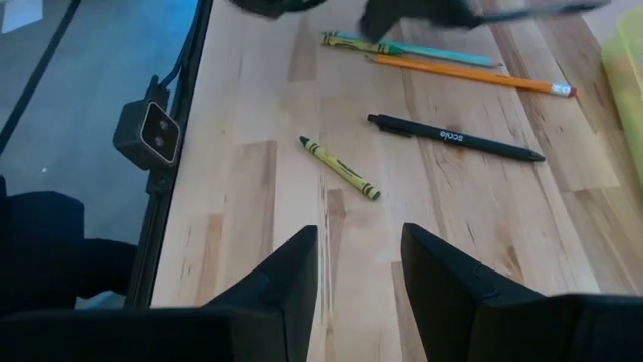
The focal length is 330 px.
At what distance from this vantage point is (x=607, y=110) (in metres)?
0.269

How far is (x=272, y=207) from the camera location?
10.54 inches

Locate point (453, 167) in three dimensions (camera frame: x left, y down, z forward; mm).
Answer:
(-102, -13, 263)

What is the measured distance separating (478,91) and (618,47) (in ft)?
0.365

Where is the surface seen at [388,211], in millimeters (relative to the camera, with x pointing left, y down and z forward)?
(-47, 22, 253)

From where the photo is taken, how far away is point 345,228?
0.251 metres

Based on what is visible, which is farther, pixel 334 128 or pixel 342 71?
pixel 342 71

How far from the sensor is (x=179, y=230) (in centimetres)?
26.9

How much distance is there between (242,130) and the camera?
0.310 meters

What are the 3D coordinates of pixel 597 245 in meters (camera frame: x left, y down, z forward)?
(-0.186, 0.043, 0.221)

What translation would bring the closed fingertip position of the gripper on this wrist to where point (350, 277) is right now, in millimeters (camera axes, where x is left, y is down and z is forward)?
(-6, 49, 124)

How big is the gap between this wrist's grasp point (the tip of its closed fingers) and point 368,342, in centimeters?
13.5

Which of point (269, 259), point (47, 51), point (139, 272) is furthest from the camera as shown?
point (47, 51)

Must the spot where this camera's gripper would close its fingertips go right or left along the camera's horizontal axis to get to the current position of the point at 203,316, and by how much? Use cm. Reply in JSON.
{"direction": "left", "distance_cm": 2.4}

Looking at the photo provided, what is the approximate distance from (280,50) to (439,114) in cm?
18.5

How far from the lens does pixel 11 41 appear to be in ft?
6.015

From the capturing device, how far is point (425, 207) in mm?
250

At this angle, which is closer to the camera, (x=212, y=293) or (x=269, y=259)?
(x=269, y=259)

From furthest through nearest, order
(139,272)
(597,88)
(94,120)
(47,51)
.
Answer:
(47,51) → (94,120) → (597,88) → (139,272)

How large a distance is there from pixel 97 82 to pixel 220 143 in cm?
169.5

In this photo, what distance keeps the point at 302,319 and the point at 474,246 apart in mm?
190

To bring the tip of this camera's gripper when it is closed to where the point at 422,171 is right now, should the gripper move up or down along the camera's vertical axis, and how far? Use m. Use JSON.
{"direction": "up", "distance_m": 0.028}

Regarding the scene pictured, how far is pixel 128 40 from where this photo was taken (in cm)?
170.8

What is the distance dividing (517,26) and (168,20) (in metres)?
0.408

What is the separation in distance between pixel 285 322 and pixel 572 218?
9.89 inches

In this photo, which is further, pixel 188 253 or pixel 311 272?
pixel 188 253

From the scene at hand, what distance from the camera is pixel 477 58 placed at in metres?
0.309
